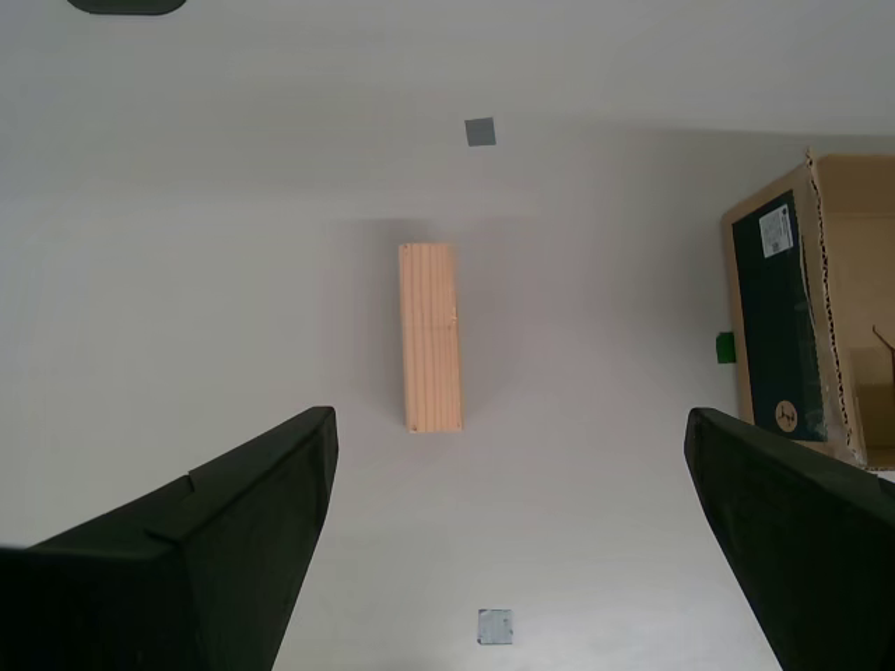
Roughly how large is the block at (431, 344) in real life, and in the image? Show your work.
True size ~ 12.3 cm
Endpoints: (427, 243), (435, 431)
Size in the image = sqrt((435 - 427)**2 + (431 - 243)**2) = 188 px
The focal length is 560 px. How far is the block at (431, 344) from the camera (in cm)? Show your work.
Distance = focal length * true size / size in the image = 560 * 12.3 / 188 = 36.6 cm
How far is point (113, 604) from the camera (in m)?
0.05
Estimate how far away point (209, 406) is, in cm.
39.9
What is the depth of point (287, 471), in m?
0.08
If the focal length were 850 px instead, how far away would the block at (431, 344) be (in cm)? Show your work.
Distance = focal length * true size / size in the image = 850 * 12.3 / 188 = 55.6 cm
